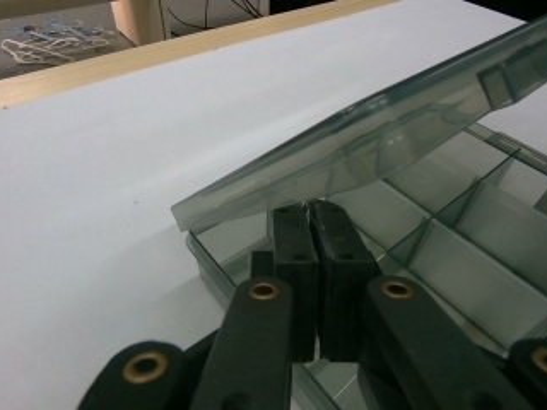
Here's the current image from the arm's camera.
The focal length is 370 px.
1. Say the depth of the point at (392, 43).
43.7 centimetres.
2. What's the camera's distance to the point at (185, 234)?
21.7 centimetres.
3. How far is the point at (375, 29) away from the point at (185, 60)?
24.5 centimetres.
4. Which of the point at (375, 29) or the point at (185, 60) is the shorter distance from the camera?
The point at (185, 60).
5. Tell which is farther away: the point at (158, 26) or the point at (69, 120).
The point at (158, 26).
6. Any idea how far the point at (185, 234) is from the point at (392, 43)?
35.9 centimetres.
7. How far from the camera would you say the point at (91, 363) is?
16.4 centimetres.
